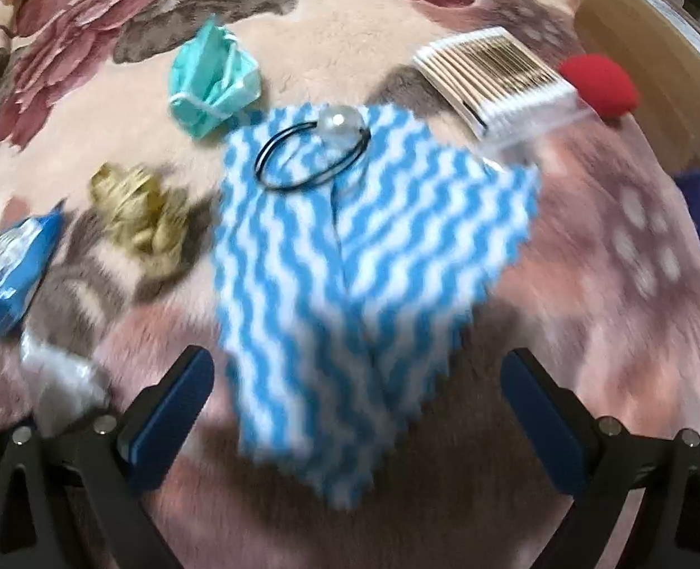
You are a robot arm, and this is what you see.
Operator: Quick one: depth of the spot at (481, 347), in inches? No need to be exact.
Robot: 5 in
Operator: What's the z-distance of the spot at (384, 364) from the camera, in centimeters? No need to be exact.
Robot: 13 cm
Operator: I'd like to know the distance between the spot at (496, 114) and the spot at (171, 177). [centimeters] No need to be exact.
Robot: 17 cm
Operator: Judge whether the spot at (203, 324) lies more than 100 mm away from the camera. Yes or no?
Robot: yes
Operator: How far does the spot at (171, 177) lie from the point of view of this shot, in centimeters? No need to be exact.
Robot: 16 cm
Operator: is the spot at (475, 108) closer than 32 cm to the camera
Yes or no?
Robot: yes
